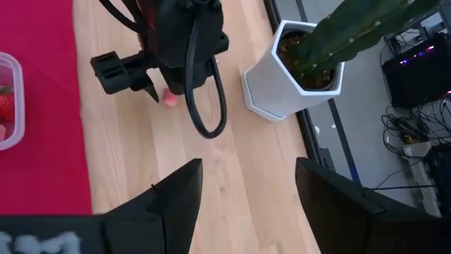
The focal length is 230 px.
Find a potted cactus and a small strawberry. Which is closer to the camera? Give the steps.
Potted cactus: pixel (292, 80), depth ≈ 32.7 cm
Small strawberry: pixel (7, 92), depth ≈ 28.3 cm
Compare the depths: 28.3 < 32.7
Answer: small strawberry
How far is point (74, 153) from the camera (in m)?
0.31
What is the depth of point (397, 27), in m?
0.25
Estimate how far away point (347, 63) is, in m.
2.00
